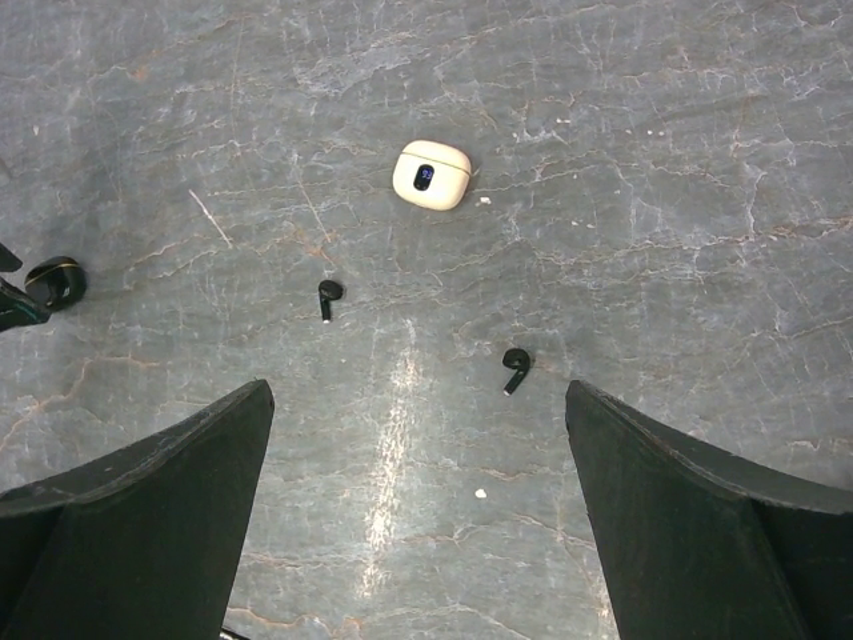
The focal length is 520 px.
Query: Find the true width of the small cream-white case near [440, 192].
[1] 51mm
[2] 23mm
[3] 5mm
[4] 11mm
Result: 1
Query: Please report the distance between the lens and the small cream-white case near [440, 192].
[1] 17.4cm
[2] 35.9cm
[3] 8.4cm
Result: 2
